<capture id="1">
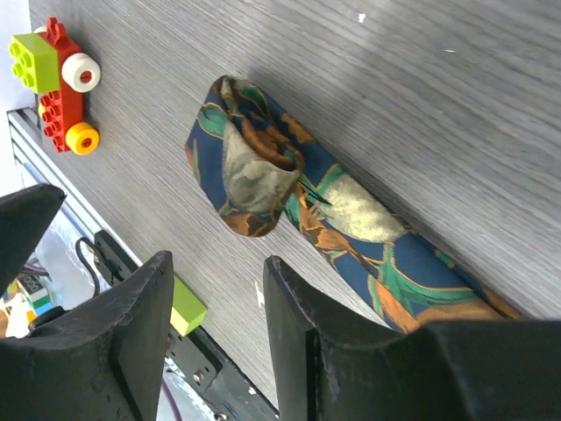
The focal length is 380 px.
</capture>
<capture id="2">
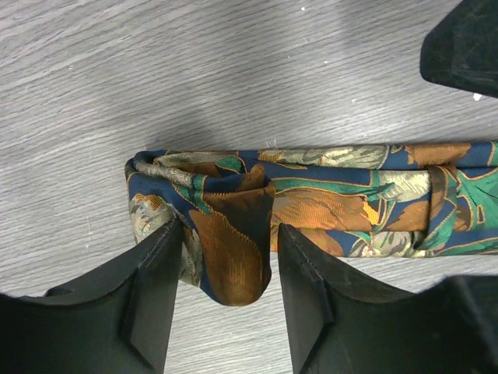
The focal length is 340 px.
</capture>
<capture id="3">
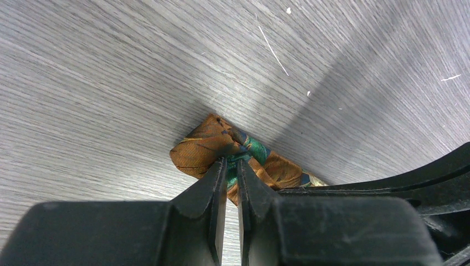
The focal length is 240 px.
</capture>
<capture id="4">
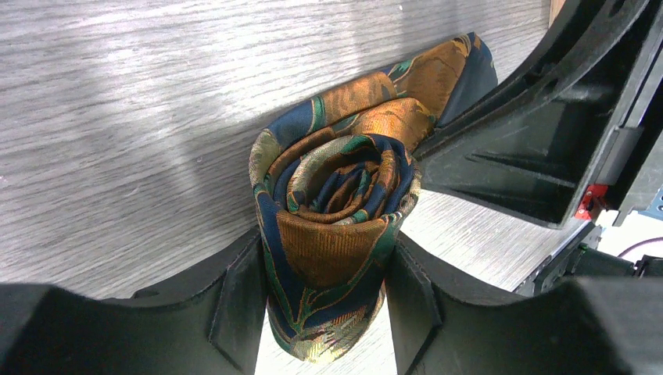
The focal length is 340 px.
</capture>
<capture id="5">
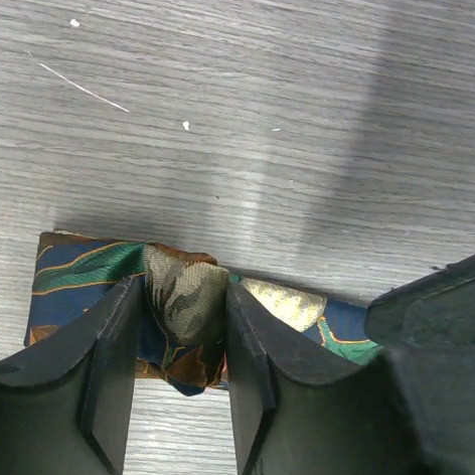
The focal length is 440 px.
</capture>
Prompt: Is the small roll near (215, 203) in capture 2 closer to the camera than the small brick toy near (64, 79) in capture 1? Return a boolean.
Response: True

